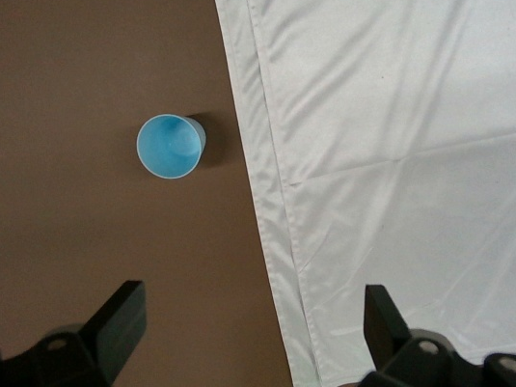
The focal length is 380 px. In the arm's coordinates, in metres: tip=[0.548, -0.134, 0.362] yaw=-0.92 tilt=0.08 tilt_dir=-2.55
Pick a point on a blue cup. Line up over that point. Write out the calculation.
Blue cup: pixel (171, 140)
Where the gripper would land: (273, 161)
Gap right in the image ≈ -0.142 m
Gap up in the image ≈ 0.033 m
Image right, in the arm's axes = (cos(yaw), sin(yaw)) = (cos(-0.92), sin(-0.92)) = (0.606, -0.796)
Image up, in the arm's axes = (-sin(yaw), cos(yaw)) = (0.796, 0.606)
Move = gap right × image right + gap up × image up = -0.142 × (0.606, -0.796) + 0.033 × (0.796, 0.606) = (-0.060, 0.133) m
New position = tip + move = (0.548, -0.134) + (-0.060, 0.133) = (0.488, -0.001) m
Length of the move = √((-0.060)² + 0.133²) = 0.146 m
Already lined up (within 0.02 m)? 0.146 ≥ 0.02, so no
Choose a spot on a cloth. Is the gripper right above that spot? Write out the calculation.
Cloth: pixel (406, 58)
Where the gripper would land: (273, 161)
Gap right in the image ≈ 0.181 m
Gap up in the image ≈ 0.137 m
Image right, in the arm's axes = (cos(yaw), sin(yaw)) = (cos(-0.92), sin(-0.92)) = (0.606, -0.796)
Image up, in the arm's axes = (-sin(yaw), cos(yaw)) = (0.796, 0.606)
Move = gap right × image right + gap up × image up = 0.181 × (0.606, -0.796) + 0.137 × (0.796, 0.606) = (0.219, -0.061) m
New position = tip + move = (0.548, -0.134) + (0.219, -0.061) = (0.767, -0.195) m
Length of the move = √(0.219² + (-0.061)²) = 0.227 m
Lined up (within 0.02 m)? 0.227 ≥ 0.02, so no
